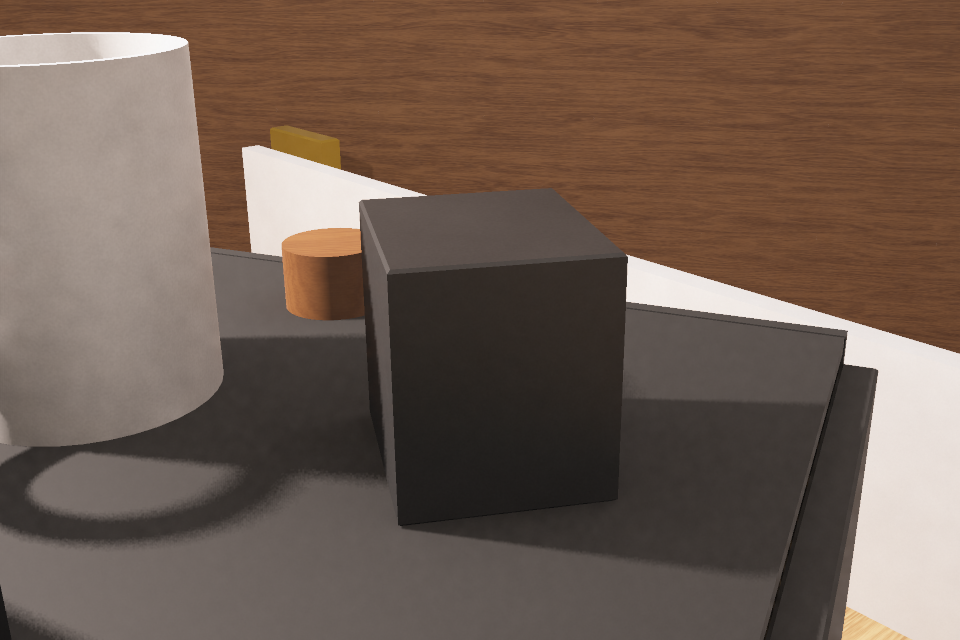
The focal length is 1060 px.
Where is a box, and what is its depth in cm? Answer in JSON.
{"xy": [492, 352], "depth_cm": 23.6}
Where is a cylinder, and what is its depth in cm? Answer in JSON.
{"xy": [324, 274], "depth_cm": 36.7}
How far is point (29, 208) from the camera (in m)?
0.263
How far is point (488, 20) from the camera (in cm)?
227.2
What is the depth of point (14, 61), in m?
0.316
